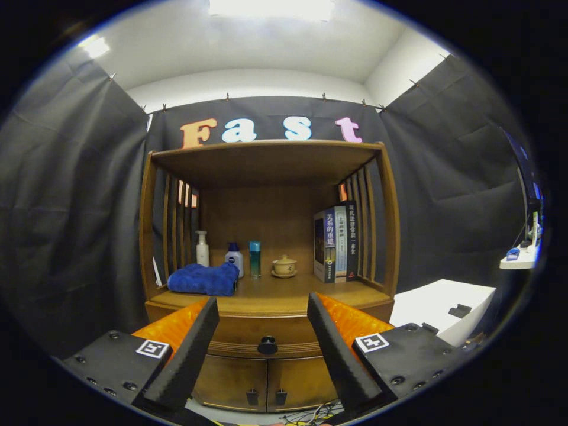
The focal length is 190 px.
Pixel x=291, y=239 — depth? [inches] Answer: 29.1 in
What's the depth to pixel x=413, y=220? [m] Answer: 1.237 m
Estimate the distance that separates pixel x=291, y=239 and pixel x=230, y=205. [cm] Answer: 28.7 cm
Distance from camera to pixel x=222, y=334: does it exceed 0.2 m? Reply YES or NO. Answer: YES
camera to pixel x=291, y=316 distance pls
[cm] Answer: 33.1 cm
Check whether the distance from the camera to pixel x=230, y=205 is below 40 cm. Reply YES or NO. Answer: NO
